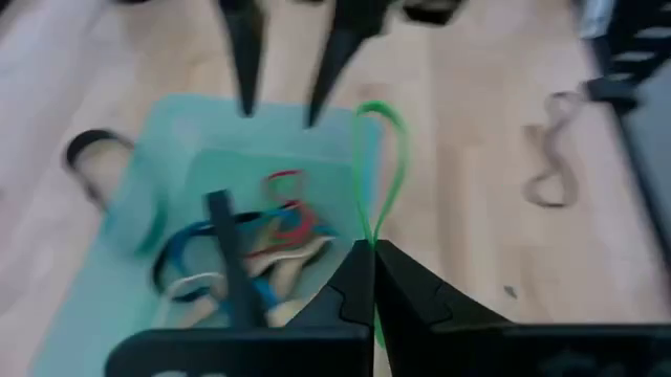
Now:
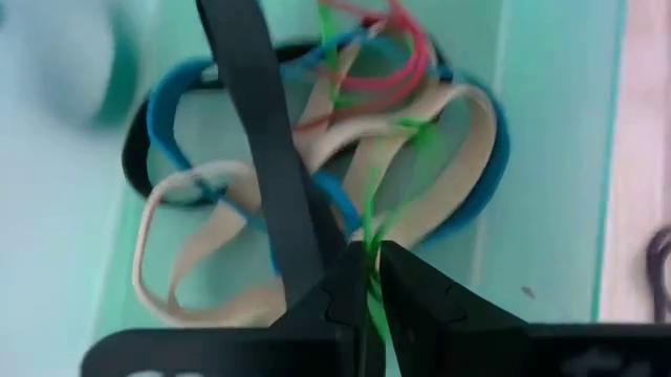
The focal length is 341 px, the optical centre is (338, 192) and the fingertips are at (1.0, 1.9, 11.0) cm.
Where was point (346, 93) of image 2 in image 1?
[273, 239]
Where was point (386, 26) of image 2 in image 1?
[296, 208]
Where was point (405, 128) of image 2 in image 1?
[302, 256]
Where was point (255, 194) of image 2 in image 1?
[225, 290]
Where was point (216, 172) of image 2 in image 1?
[202, 279]
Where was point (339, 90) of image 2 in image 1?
[269, 238]
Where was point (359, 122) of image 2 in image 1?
[278, 253]
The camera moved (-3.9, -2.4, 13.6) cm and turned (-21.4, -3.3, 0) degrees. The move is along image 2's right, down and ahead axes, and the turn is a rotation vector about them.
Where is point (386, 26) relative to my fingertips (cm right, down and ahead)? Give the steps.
Match in image 1: (296, 208)
Lens distortion: small
With the camera's turn undone = (296, 208) rotated by (21.4, 3.3, 0) degrees = (314, 77)
Shift in x = 314 - 386 = -72 px
Pixels from centre = 314 - 338 = -24 px
Depth = (focal length · move right - pixels from centre · move ahead) / shift = (341 · (-3.9) - (-24) · 13.6) / (-72) = (-1329.9 - (-326.4)) / (-72) = -1003.5 / (-72) = 13.9 cm
Right of the camera = (x - centre x) · depth / focal length = (386 - 338) · 13.9 / 341 = 2.0 cm
Down from the camera = (y - centre y) · depth / focal length = (26 - 192) · 13.9 / 341 = -6.8 cm
Offset = (right, down, depth) - fingertips = (2.0, -6.8, 13.9) - (1.0, 1.9, 11.0) = (1.0, -8.7, 2.9) cm
Is that point where the fingertips would close? no
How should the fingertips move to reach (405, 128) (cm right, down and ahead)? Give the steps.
Match in image 1: (302, 256)
Lens distortion: small
With the camera's turn undone = (302, 256) rotated by (21.4, 3.3, 0) degrees = (322, 127)
Shift in x = 322 - 405 = -83 px
Pixels from centre = 322 - 338 = -16 px
Depth = (focal length · move right - pixels from centre · move ahead) / shift = (341 · (-3.9) - (-16) · 13.6) / (-83) = (-1329.9 - (-217.6)) / (-83) = -1112.3 / (-83) = 13.4 cm
Right of the camera = (x - centre x) · depth / focal length = (405 - 338) · 13.4 / 341 = 2.6 cm
Down from the camera = (y - centre y) · depth / focal length = (128 - 192) · 13.4 / 341 = -2.5 cm
Offset = (right, down, depth) - fingertips = (2.6, -2.5, 13.4) - (1.0, 1.9, 11.0) = (1.6, -4.4, 2.4) cm
Is that point where the fingertips would close? no
